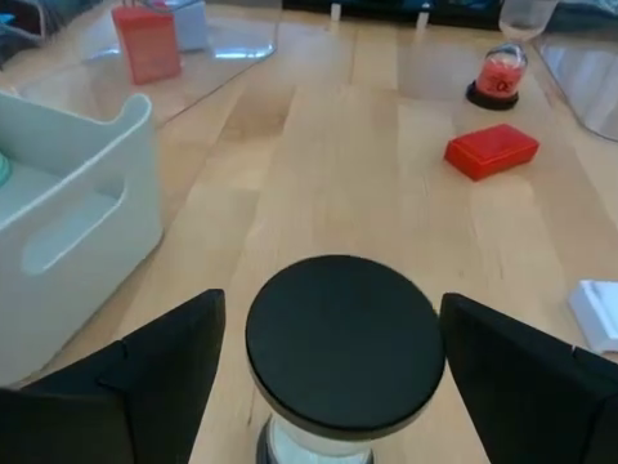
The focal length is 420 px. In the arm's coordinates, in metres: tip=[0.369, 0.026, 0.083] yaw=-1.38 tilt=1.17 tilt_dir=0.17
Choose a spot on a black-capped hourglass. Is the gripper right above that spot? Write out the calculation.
Black-capped hourglass: at (343, 342)
Where the gripper would land: (330, 308)
Error right in the picture ≈ 0.000 m
Error up in the picture ≈ -0.014 m
Picture right, in the arm's axes = (cos(yaw), sin(yaw)) = (cos(-1.38), sin(-1.38)) = (0.190, -0.982)
Picture up, in the arm's axes = (-sin(yaw), cos(yaw)) = (0.982, 0.190)
Move = error right × picture right + error up × picture up = 0.000 × (0.190, -0.982) + (-0.014) × (0.982, 0.190) = (-0.014, -0.003) m
New position = tip + move = (0.369, 0.026) + (-0.014, -0.003) = (0.355, 0.023) m
Length of the move = √((-0.014)² + (-0.003)²) = 0.014 m
Lined up (within 0.02 m)? 0.014 < 0.02, so yes
